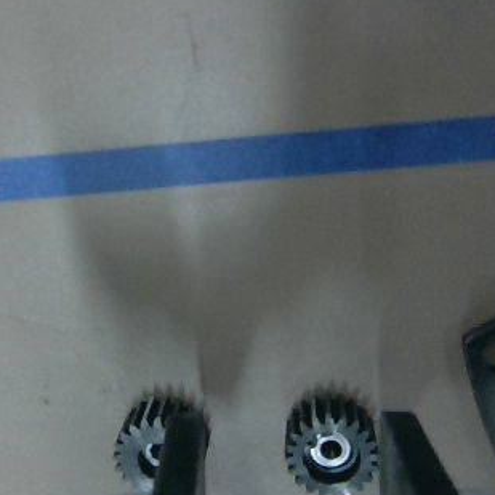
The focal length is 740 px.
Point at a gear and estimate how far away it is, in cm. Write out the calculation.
Location: (330, 431)
Opposite edges: (331, 393), (331, 494)
Size in the image = 494 - 393 = 101 px
Physical size ≈ 2.5 cm
Distance from the camera = focal length · physical size / size in the image = 740 · 2.5 / 101 = 18.3 cm
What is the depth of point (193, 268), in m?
0.174
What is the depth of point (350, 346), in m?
0.175
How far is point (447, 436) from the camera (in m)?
0.178
